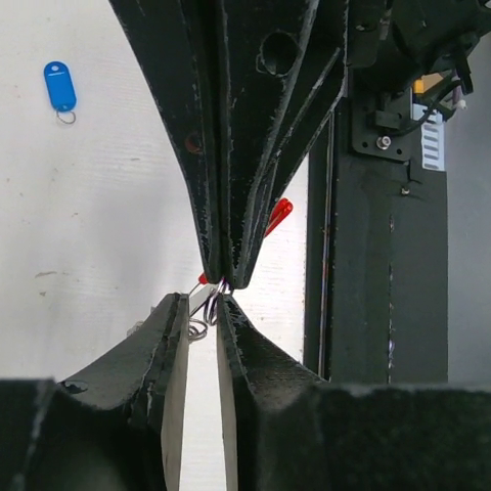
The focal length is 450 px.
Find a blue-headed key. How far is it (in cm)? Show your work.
Location: (60, 87)
Opposite edges: (54, 62), (69, 123)
Apparent size = sqrt((69 - 54)^2 + (123 - 62)^2) = 63 px
Actual size: about 5.7 cm
Depth = focal length * actual size / apparent size = 450 * 5.7 / 63 = 40.7 cm
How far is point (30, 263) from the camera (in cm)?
36.7
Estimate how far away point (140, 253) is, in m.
0.39
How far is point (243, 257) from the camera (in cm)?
13.8
